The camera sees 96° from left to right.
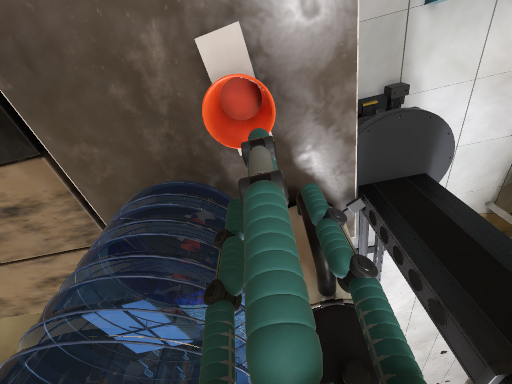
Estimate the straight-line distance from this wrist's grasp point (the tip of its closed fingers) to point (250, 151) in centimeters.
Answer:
5.8

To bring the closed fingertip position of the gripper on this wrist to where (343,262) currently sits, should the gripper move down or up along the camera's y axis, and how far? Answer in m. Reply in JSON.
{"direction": "down", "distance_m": 0.040}

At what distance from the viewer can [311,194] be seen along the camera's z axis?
0.18m

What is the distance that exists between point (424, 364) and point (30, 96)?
369.1 cm

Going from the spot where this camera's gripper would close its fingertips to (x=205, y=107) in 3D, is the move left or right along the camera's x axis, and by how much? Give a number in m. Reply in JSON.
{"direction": "left", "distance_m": 0.068}

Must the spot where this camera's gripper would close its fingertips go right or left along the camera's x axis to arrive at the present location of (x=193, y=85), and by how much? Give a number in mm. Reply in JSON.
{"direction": "left", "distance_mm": 99}

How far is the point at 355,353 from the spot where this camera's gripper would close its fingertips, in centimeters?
20.0

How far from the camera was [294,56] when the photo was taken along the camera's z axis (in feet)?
1.02

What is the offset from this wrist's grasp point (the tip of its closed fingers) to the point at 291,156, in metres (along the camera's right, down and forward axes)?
(0.049, -0.058, 0.215)

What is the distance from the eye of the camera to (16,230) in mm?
469

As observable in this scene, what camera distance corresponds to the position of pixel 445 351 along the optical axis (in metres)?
2.36

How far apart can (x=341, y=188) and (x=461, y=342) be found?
16.58 inches

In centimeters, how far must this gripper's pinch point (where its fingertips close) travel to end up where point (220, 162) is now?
23.4

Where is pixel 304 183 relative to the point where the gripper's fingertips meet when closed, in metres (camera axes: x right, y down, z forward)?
(0.078, -0.013, 0.246)

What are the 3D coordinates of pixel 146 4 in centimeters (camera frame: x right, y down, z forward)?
(-13.1, -22.4, 27.6)

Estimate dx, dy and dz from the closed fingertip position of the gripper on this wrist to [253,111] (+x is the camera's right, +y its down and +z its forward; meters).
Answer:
(-0.014, -0.117, 0.166)

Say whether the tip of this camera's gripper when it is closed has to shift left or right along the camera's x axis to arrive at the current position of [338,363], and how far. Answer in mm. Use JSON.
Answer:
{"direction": "right", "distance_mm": 73}

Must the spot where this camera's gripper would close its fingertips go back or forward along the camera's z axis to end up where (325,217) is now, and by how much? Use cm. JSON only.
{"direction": "back", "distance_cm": 1.8}

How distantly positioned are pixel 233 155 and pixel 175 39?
17.5cm

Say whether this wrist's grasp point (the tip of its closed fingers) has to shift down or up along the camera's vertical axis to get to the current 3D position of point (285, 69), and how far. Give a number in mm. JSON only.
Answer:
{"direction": "up", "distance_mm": 166}
